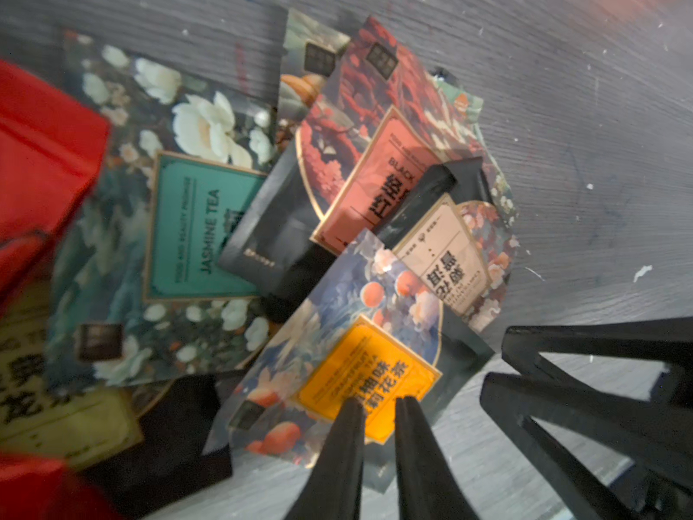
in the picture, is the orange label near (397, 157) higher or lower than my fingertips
The orange label near (397, 157) is higher in the picture.
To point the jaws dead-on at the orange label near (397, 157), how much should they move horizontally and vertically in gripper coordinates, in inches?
You'd move 0.3 in to the right and 2.8 in up.
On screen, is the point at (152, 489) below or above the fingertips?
The point at (152, 489) appears below the fingertips in the image.
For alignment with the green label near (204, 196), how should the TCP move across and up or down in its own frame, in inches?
The in-plane displacement from the gripper axis to the green label near (204, 196) amounts to 1.8 in to the left and 2.5 in up.
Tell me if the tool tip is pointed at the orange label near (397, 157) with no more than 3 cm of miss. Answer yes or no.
no
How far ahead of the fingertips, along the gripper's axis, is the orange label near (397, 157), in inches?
It's 1.6 in.
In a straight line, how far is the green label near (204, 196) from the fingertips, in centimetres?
Something like 8.1 cm.
